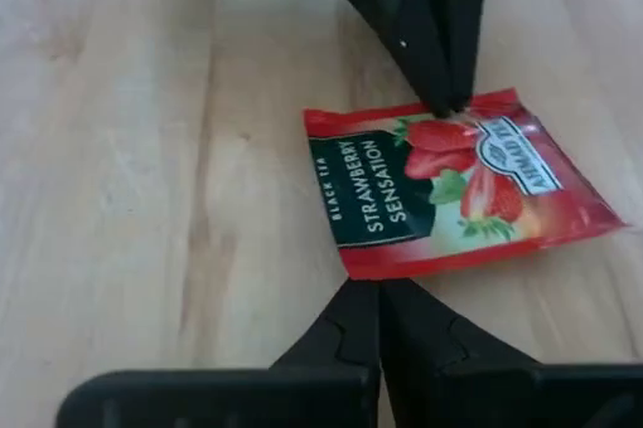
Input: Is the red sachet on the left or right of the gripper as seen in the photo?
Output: right
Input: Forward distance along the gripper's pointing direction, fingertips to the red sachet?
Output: 0.9 cm
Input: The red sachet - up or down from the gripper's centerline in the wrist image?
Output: up
